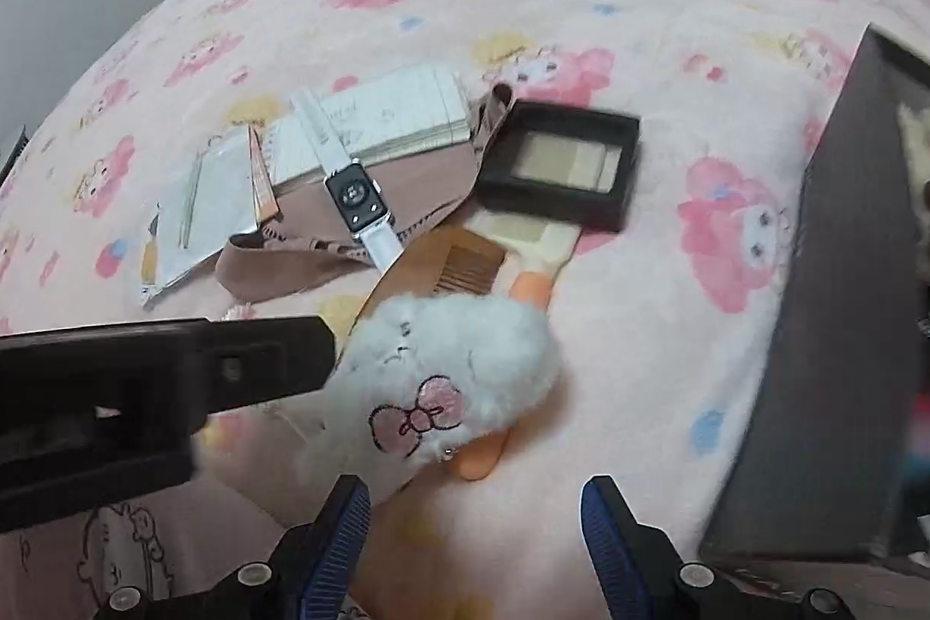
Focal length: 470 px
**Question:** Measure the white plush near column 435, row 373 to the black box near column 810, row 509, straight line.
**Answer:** 12 centimeters

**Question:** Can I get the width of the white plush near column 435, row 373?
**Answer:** 6 centimeters

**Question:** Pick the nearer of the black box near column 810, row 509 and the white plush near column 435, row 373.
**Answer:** The black box

